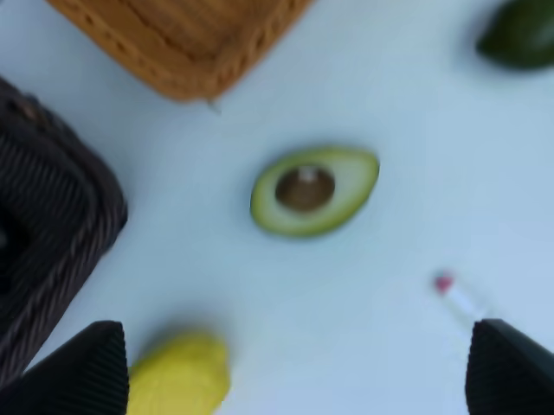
- aligned with the halved avocado @ <313, 191> within 3 centimetres?
- No
- Q: in the gripper's frame, how should the end effector translate to align with the lemon @ <177, 376>? Reply in plain English.
- The offset is 6.8 centimetres to the left and 15.2 centimetres down.
- would 7 centimetres of forward travel leave the gripper short of the lemon @ <177, 376>
- Yes
